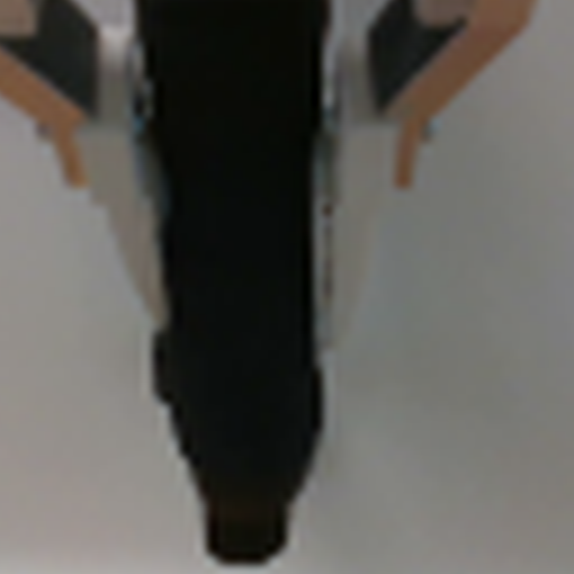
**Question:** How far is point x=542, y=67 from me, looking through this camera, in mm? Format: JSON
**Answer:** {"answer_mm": 386}

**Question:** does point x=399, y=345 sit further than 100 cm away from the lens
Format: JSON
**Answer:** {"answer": false}

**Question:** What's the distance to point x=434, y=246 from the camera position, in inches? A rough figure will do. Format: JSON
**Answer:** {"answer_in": 16}

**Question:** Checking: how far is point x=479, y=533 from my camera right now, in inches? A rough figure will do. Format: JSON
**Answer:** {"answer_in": 19}

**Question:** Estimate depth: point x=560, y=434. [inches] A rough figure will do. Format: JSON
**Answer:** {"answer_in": 18}

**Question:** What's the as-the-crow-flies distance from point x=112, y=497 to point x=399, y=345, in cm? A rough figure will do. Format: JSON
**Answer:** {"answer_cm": 16}

